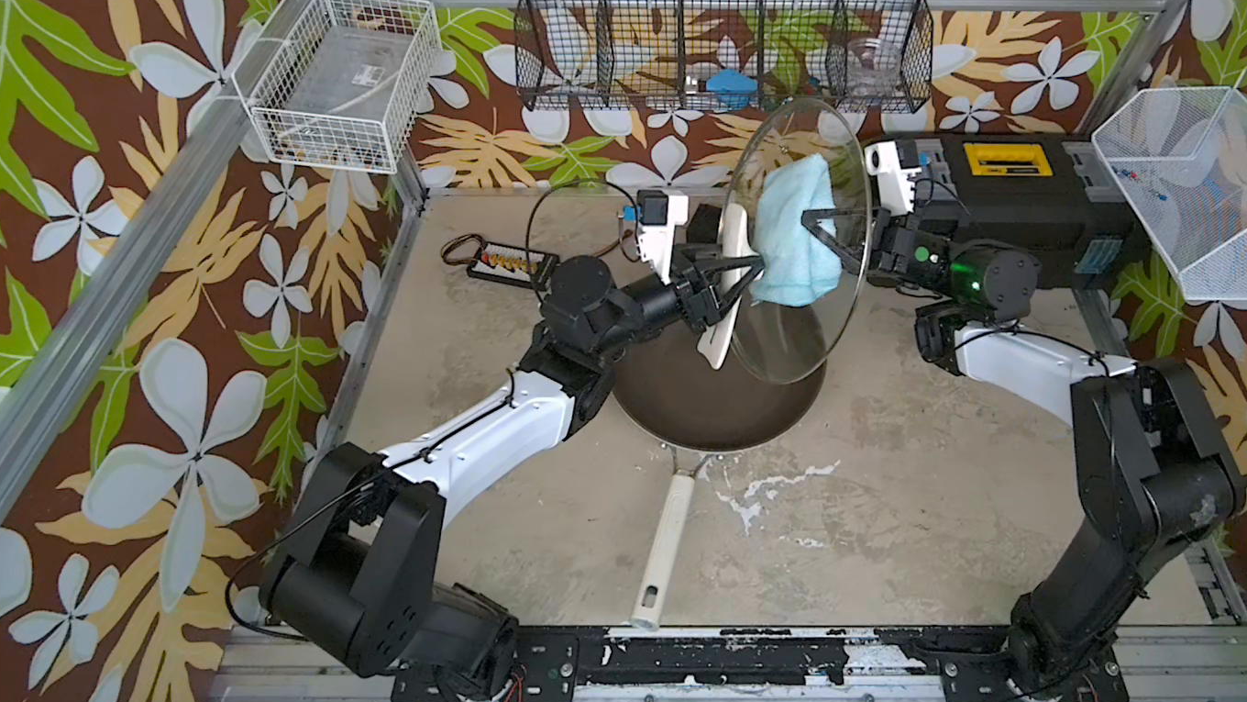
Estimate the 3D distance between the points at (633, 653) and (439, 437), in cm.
42.7
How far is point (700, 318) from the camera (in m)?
0.673
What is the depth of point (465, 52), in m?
1.045
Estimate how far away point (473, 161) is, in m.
1.226
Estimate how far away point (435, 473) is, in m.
0.476
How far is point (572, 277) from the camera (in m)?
0.617
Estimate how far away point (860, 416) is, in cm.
95.6
